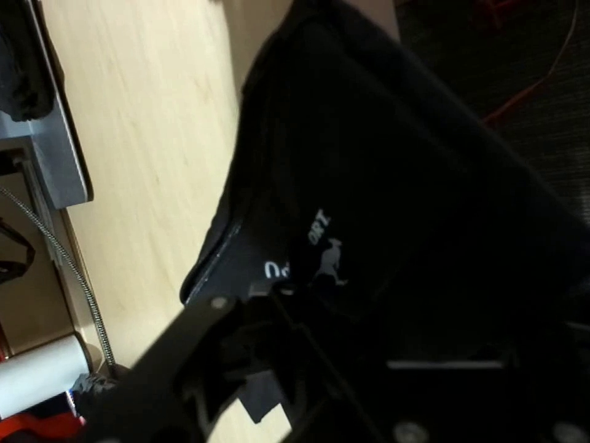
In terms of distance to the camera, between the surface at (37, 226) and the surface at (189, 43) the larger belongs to the surface at (37, 226).
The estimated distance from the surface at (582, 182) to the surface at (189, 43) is 806 millimeters.
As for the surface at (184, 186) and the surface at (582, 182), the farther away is the surface at (582, 182).
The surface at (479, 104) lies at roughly 899 millimeters from the camera.
